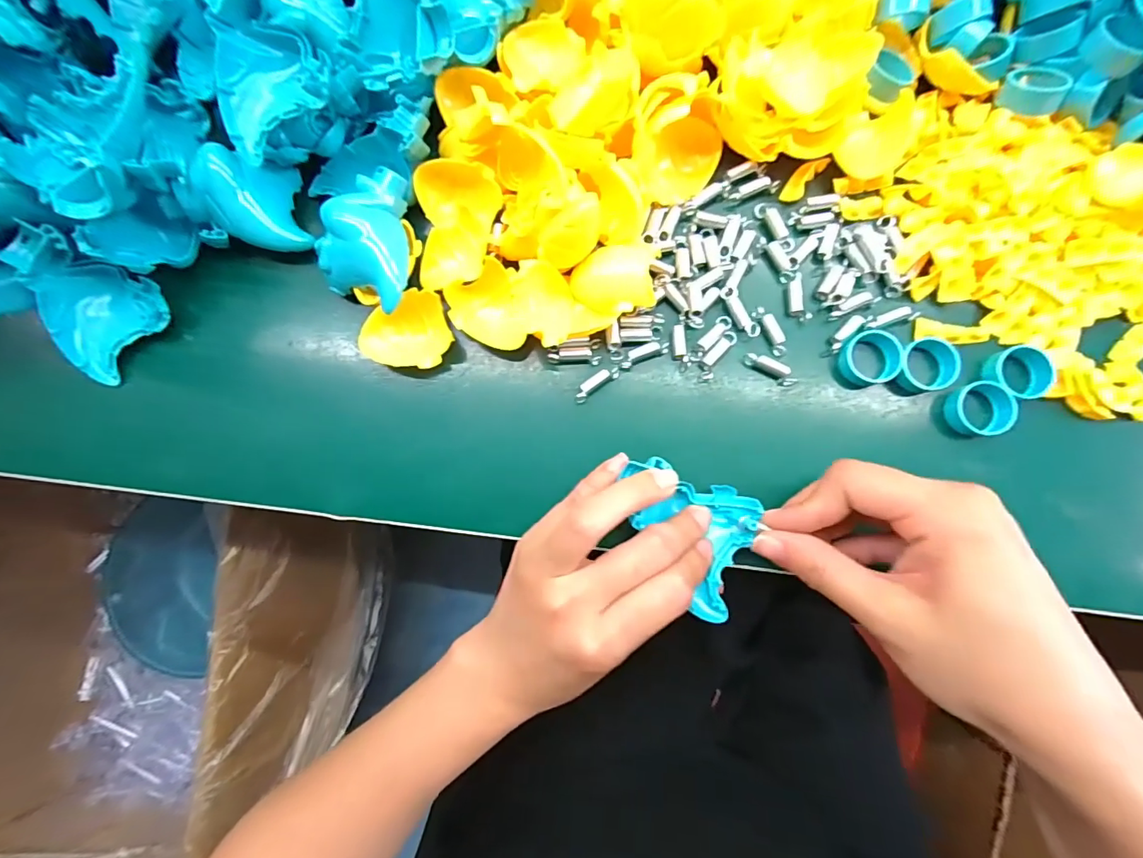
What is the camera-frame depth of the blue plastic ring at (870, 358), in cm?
23.9
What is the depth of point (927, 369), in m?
0.230
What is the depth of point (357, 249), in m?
0.234
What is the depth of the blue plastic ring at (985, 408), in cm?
23.2
